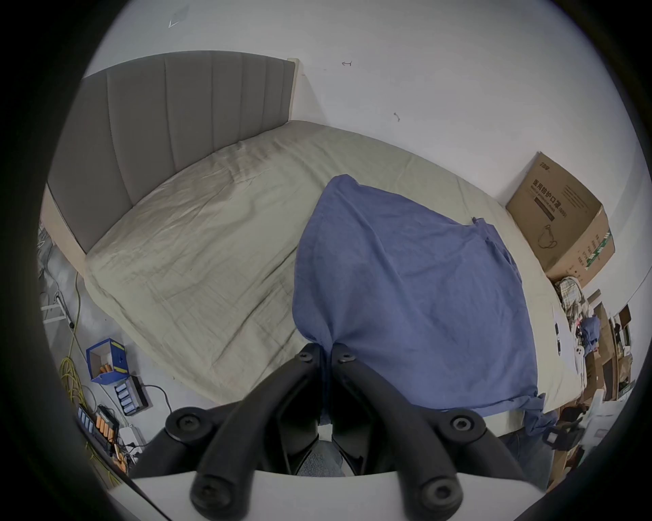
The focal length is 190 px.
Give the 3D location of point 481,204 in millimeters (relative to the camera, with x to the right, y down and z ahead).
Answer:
(742, -271, 698)

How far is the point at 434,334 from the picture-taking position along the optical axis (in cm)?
25.0

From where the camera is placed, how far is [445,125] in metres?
0.744

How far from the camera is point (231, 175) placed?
1.344ft

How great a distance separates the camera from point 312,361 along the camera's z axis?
86 mm

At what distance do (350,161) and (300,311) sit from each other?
53.4 centimetres

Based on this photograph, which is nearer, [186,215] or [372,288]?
[372,288]

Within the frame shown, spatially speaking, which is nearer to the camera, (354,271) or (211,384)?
(211,384)

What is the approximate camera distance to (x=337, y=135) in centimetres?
79.1

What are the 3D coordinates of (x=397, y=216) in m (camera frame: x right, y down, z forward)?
(0.162, -0.101, 0.413)

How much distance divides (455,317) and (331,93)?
1.165 meters

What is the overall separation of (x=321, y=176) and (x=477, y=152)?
1.031 meters

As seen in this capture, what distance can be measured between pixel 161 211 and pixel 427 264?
0.550m

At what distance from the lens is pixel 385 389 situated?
61 millimetres

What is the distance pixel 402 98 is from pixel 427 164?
391 mm

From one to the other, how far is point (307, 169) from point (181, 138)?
37.7cm

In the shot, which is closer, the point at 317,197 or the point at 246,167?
the point at 317,197

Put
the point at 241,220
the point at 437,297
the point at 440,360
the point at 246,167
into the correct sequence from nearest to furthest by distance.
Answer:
1. the point at 440,360
2. the point at 437,297
3. the point at 241,220
4. the point at 246,167

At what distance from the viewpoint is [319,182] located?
0.444m

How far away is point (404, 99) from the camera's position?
722 mm

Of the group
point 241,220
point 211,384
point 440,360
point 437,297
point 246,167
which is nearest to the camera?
point 211,384

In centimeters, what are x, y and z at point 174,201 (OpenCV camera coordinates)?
(-33.0, -12.9, 32.0)

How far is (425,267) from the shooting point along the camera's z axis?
13.01 inches
